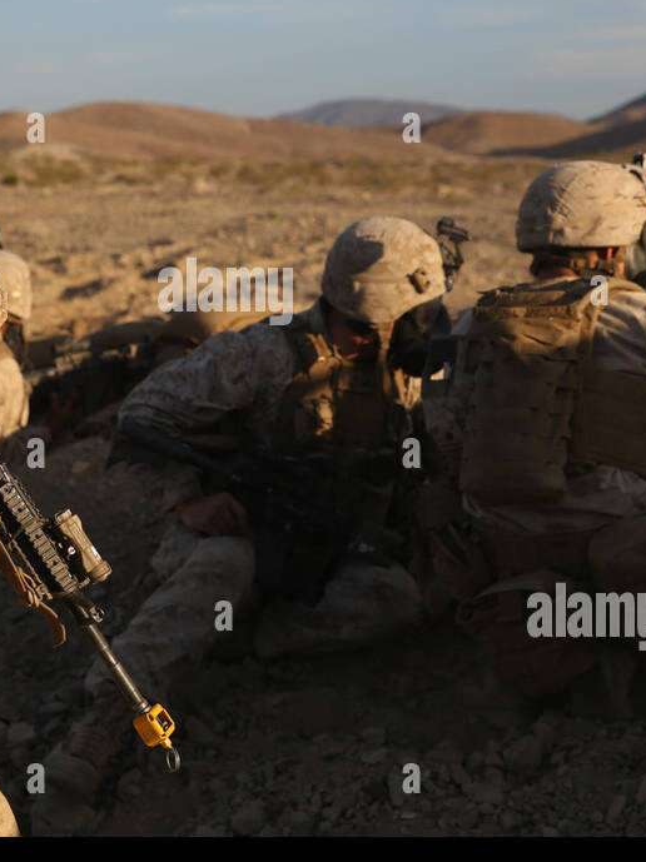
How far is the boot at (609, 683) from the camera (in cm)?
438.7
